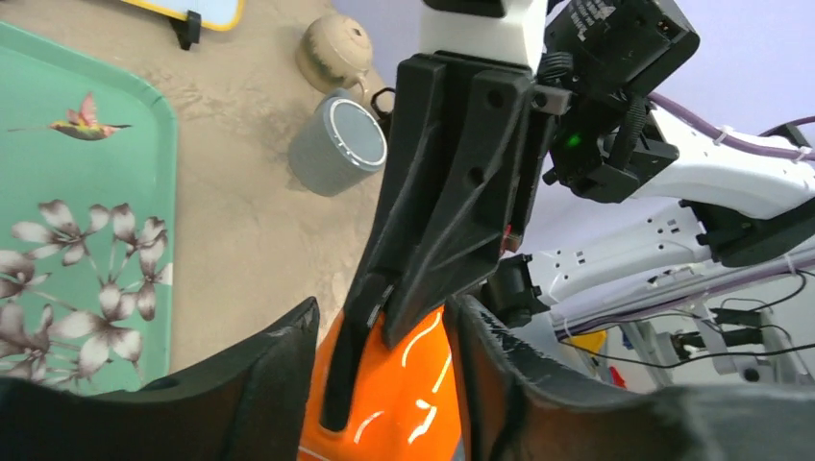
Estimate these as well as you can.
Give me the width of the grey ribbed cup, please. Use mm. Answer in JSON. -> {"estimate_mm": 120}
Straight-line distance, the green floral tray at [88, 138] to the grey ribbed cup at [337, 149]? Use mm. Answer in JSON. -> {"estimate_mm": 222}
